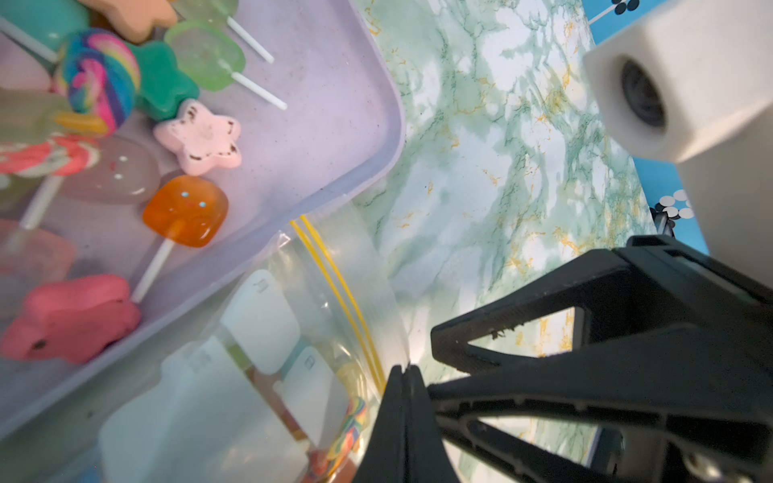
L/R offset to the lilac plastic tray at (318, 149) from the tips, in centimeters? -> 4 cm left, roughly.
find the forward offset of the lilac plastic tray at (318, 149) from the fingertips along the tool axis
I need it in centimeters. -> Roughly 7 cm.
